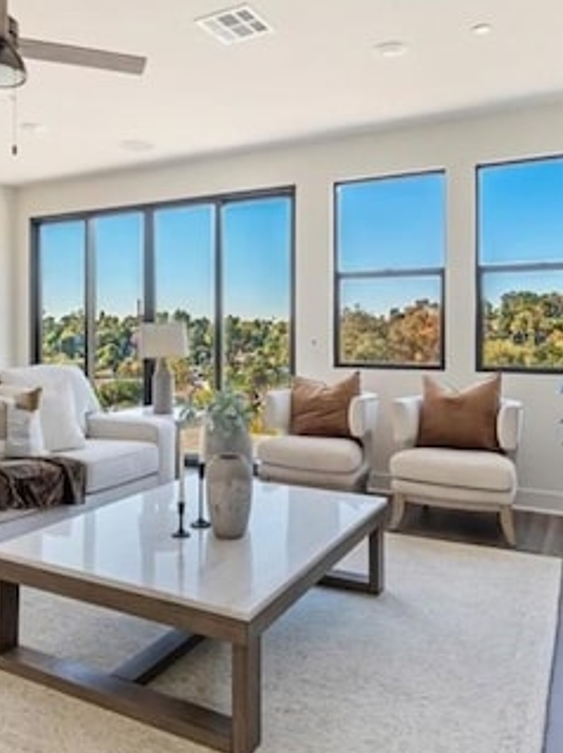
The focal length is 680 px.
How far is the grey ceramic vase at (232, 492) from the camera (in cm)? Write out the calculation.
Edges: (229, 454), (229, 540)
Physical span ≈ 33.1 cm
Apparent span = 540 - 454 = 86 px
Depth = focal length * physical span / apparent span = 680 * 33.1 / 86 = 261.7 cm
